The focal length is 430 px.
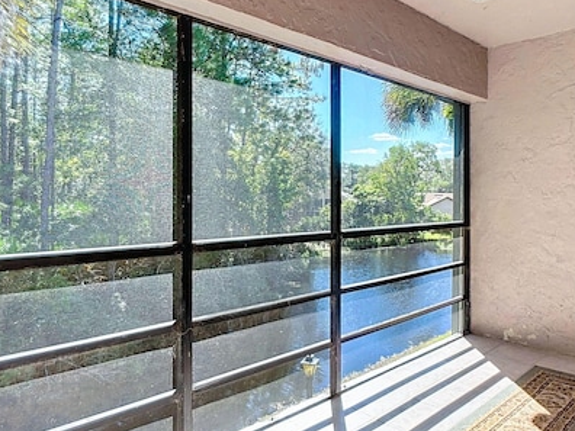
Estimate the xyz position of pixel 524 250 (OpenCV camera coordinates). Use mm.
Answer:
(1932, 280, 3280)

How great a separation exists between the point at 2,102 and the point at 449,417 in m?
2.51

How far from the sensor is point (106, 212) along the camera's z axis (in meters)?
1.85

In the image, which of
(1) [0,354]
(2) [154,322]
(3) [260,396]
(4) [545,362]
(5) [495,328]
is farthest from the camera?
(5) [495,328]

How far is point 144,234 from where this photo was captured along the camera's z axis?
1954 mm

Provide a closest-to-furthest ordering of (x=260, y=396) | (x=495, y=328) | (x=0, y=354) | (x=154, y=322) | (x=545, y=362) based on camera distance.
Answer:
(x=0, y=354), (x=154, y=322), (x=260, y=396), (x=545, y=362), (x=495, y=328)

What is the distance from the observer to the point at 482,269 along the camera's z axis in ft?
11.7

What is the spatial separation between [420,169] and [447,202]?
479mm

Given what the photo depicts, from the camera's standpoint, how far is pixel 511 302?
339cm

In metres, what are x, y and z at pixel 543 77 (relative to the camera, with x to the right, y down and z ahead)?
(2.00, -1.07, 3.07)

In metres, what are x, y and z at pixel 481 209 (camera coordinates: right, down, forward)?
(1.69, -0.05, 3.54)

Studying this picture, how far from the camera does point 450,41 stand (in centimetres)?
301

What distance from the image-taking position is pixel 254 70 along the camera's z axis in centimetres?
226

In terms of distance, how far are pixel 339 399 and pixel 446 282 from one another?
4.89ft

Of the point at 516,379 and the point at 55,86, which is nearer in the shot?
the point at 55,86

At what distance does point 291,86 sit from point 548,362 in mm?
2663

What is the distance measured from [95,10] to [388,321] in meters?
2.52

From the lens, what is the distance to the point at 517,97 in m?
3.24

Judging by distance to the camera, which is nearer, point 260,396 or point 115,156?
point 115,156

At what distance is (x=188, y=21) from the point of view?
2.00 meters

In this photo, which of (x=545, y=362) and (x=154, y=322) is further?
(x=545, y=362)

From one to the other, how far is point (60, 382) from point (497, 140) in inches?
131

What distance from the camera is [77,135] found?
177 cm
